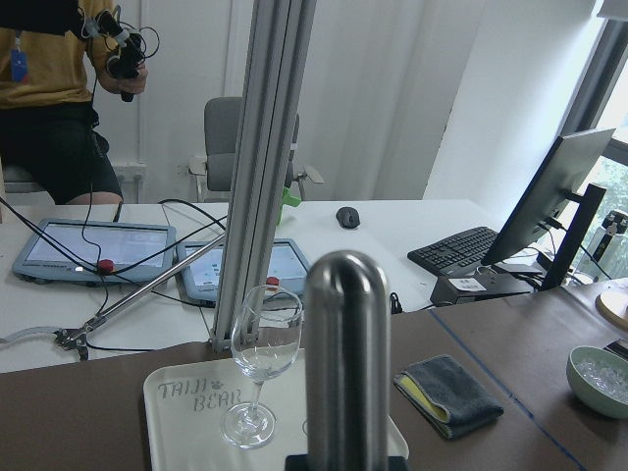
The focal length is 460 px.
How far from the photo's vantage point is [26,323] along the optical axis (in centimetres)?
70.0

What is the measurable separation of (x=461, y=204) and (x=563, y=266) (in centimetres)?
65.7

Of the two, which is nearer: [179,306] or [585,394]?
[585,394]

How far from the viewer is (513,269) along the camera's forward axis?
1.07 m

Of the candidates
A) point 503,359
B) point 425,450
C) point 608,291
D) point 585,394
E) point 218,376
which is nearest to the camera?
point 425,450

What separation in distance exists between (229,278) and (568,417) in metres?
0.49

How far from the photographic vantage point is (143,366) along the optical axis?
563mm

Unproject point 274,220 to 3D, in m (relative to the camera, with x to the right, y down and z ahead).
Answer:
(-0.049, -0.022, 0.560)

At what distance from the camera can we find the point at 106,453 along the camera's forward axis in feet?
1.47

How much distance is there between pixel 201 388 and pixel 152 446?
0.307 ft

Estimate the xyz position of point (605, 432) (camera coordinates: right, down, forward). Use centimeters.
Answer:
(38.8, 25.9, 60.4)

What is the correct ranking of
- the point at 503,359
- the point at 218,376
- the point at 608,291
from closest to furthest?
the point at 218,376 < the point at 503,359 < the point at 608,291

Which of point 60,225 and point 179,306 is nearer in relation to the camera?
point 179,306

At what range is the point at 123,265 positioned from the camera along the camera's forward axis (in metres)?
0.87

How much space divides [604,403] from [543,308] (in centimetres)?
30.8

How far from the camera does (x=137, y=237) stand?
0.97 m

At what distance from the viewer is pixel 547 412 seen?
620 mm

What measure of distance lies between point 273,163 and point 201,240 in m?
0.52

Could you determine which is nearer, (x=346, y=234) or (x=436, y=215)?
(x=346, y=234)

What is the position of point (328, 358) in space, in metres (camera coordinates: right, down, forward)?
(0.003, 0.028, 0.107)

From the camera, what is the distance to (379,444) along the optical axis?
109 mm

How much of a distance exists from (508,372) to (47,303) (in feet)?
2.43

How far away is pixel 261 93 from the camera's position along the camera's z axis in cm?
48.2
